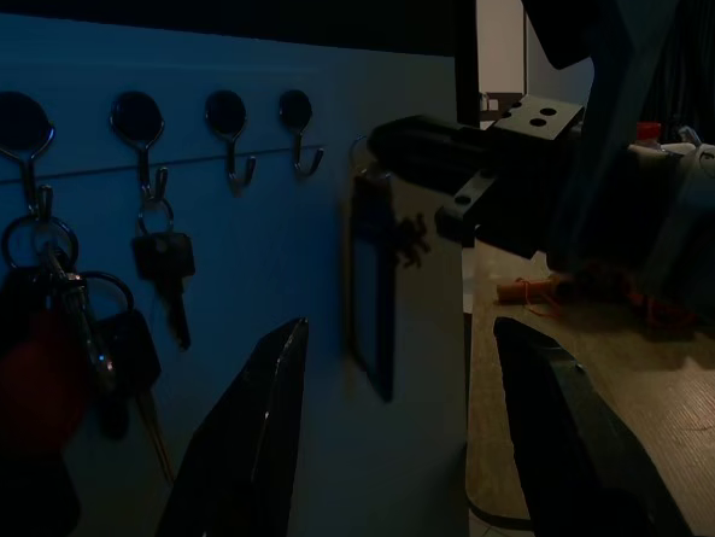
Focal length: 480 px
is the camera less than 400 millimetres away from the surface at <663, 343>
Reply YES or NO.
Answer:
NO.
At what distance from the camera does the surface at <160, 34> appear?
Answer:
190 millimetres.
Is it more than 200 millimetres from the camera to the surface at <686, 406>? Reply YES or NO.
Answer:
YES.
Which object, the surface at <502, 506> or the surface at <259, 194>, has more distance to the camera?
Answer:
The surface at <502, 506>.
Where along the depth axis is the surface at <695, 188>, counting from the camera?
Answer:
162 millimetres.
How far is the surface at <261, 112> from where the picture was taken?
Answer:
230 millimetres.
how far apart the surface at <502, 506> and the surface at <261, 112>
Answer:
328 millimetres.
